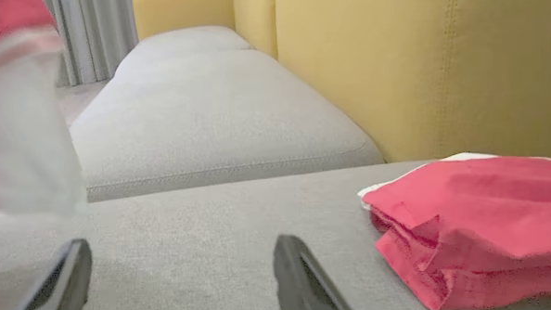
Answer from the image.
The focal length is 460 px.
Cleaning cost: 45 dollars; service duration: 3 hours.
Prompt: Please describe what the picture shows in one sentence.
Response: The picture shows a sofa with a yellow backrest viewed from just above its seat, with a red and white folded item on the right, a blurred red and whitish object on the left, and dark gripper fingertips in the foreground.

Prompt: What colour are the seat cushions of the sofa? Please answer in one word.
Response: Grey

Prompt: Give me the range from the camera to the yellow backrest located at column 462, row 1.
Response: 60.8 cm.

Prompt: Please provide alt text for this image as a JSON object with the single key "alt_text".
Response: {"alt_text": "A close view along a sofa, with a folded red and white item on the seat and two dark gripper fingers at the bottom edge."}

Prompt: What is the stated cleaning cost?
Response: The stated cleaning cost is 45 dollars.

